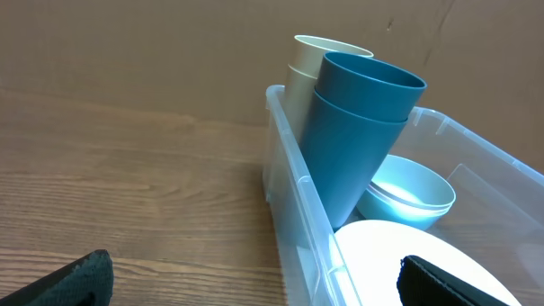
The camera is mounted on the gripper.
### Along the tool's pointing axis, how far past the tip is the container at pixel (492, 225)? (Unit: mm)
203 millimeters.

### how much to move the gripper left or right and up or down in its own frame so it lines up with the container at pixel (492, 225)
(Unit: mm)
Right by 276 millimeters / down by 144 millimeters.

